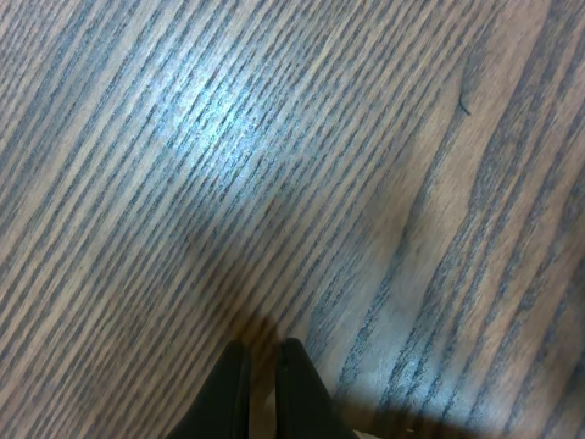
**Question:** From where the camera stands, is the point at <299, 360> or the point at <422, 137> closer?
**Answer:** point at <299, 360>

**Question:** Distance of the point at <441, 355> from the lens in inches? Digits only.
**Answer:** 4.1

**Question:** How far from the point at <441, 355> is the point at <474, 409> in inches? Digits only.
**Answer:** 0.7

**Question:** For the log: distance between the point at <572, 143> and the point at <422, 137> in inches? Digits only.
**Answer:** 1.5

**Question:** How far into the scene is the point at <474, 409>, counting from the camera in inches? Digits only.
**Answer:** 4.2

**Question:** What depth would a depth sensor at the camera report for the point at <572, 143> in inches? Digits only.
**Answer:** 4.1

